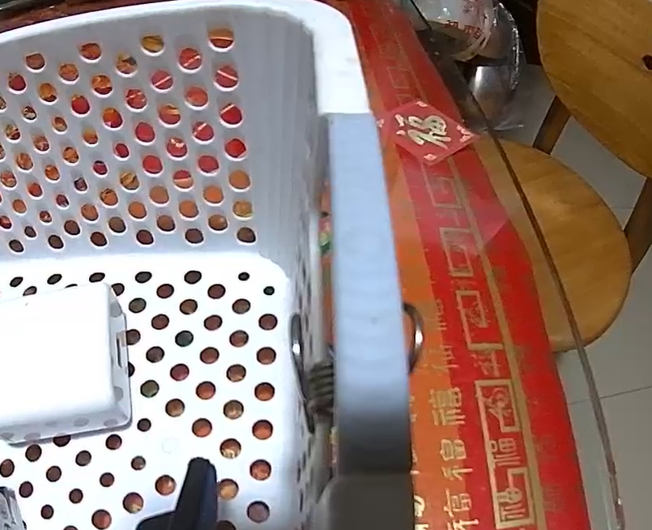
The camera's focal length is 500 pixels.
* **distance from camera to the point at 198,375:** 18.9 cm
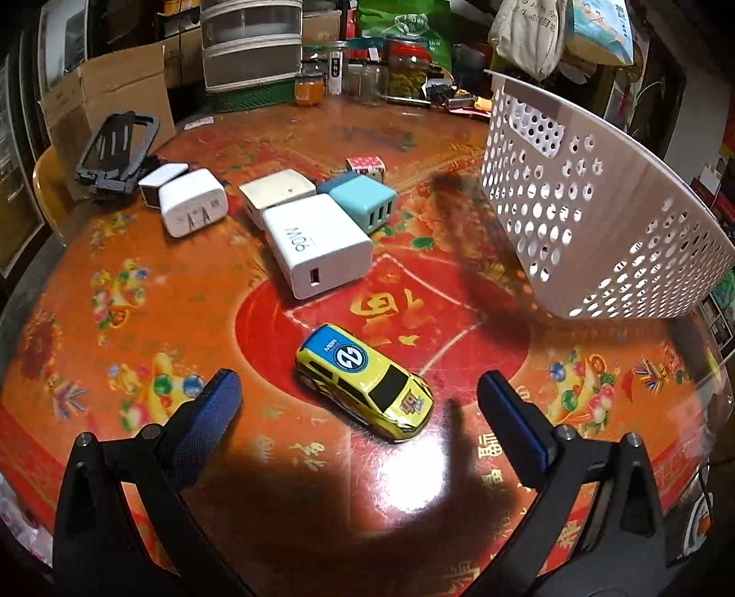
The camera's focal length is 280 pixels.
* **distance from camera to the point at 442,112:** 52.8 cm
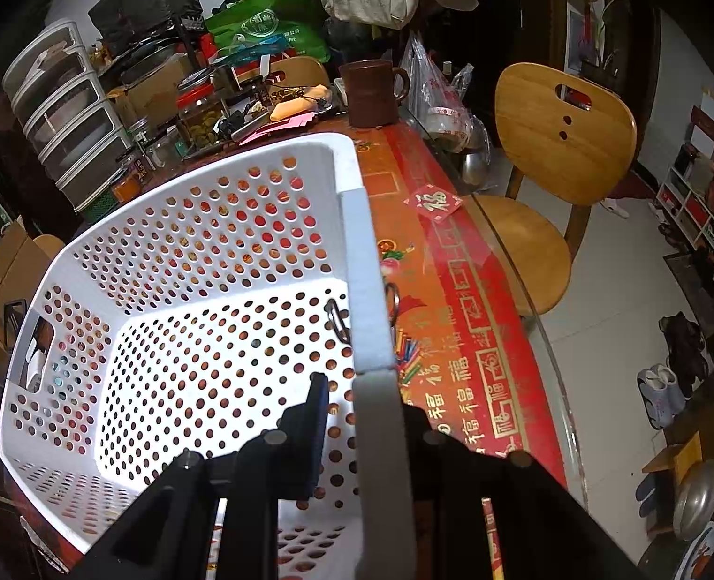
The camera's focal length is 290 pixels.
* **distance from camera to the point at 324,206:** 17.7 cm
